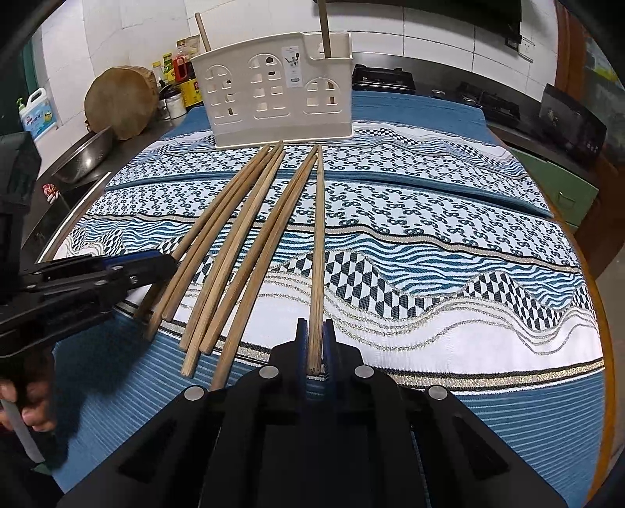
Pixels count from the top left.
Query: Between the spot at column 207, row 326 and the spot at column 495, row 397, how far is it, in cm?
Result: 17.8
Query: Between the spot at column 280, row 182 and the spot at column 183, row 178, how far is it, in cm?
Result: 13.7
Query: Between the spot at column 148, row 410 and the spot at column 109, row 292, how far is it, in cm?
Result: 7.7
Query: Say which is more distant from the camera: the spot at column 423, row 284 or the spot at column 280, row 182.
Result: spot at column 280, row 182
